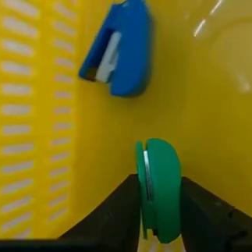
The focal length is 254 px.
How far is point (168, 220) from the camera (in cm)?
9.4
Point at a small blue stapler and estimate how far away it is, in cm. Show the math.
Location: (119, 48)
Opposite edges: (98, 33), (150, 59)
Span in pixels = √((150 - 98)² + (59 - 33)²) = 58 px
Physical span ≈ 3.0 cm
Depth = focal length · physical span / span in pixels = 254 · 3.0 / 58 = 13.1 cm
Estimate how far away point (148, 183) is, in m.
0.098
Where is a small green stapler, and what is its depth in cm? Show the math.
Location: (158, 187)
Opposite edges: (157, 137), (162, 243)
Span in pixels = √((162 - 157)² + (243 - 137)²) = 106 px
Physical span ≈ 4.1 cm
Depth = focal length · physical span / span in pixels = 254 · 4.1 / 106 = 9.8 cm
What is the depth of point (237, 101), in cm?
12.7
